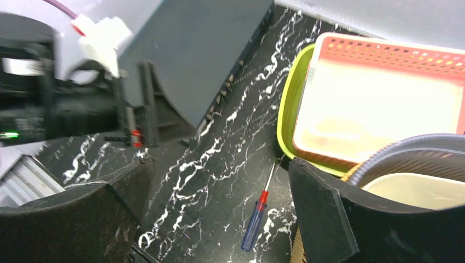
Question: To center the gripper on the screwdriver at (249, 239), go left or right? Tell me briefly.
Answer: Measured against the claw, the screwdriver at (249, 239) lies right.

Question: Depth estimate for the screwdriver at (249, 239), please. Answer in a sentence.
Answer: As far as I can tell, the screwdriver at (249, 239) is 45.4 centimeters from the camera.

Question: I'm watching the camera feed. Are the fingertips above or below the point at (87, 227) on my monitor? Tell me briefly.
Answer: The fingertips appear above the point at (87, 227) in the 2D image.

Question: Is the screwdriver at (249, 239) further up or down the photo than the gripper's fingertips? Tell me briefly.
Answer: The screwdriver at (249, 239) is further down in the photo.

